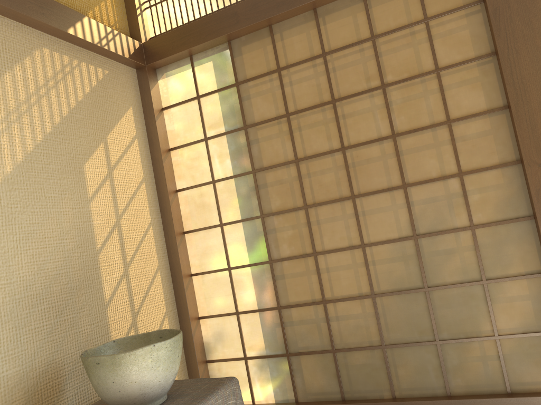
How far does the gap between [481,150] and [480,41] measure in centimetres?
50

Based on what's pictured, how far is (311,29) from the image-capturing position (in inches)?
96.0

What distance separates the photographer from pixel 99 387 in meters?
1.57

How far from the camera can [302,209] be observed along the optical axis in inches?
96.4

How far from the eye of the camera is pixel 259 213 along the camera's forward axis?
2.55 m

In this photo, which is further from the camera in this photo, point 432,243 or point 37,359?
point 432,243

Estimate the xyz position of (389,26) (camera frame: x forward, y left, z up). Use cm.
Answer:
(228, -58, 86)

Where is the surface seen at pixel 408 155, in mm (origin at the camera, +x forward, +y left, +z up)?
(2249, -661, 227)

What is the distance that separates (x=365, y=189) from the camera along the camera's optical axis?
233 cm

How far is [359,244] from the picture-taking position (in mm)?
2340

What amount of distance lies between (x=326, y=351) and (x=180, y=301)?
85 centimetres

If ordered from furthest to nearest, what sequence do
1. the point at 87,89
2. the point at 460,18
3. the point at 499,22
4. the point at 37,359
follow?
the point at 87,89
the point at 460,18
the point at 499,22
the point at 37,359

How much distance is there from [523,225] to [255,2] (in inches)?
67.2

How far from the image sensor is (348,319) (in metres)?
2.36

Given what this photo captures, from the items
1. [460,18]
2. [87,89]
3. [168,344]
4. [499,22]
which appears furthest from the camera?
[87,89]

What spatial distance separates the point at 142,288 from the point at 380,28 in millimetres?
1775

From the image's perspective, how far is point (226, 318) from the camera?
263cm

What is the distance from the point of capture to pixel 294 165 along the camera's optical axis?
2.48m

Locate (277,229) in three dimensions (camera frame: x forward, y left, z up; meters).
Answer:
(2.51, -0.04, -0.15)

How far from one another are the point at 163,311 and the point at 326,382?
0.94m

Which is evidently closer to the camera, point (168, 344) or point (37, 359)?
point (168, 344)

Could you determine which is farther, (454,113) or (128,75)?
(128,75)

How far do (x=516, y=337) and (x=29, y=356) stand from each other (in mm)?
2016
